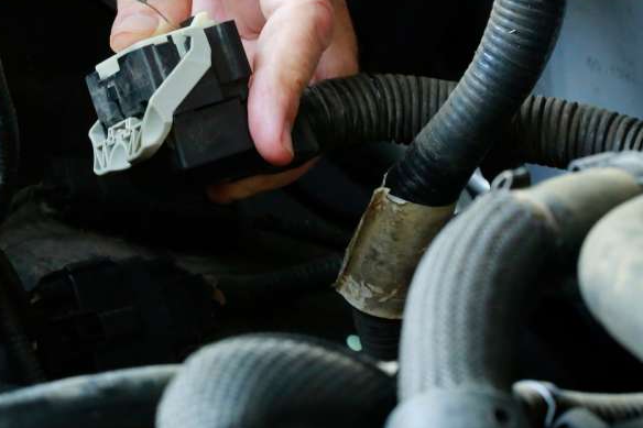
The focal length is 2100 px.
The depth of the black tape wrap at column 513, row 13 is 82.9 centimeters.
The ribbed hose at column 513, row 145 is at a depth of 88.2 centimeters.
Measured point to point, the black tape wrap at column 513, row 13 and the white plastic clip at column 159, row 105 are 14.7 centimeters apart.
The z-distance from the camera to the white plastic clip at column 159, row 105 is 85.3 centimeters.
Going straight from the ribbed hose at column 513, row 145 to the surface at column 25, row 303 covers 21.7 centimeters.
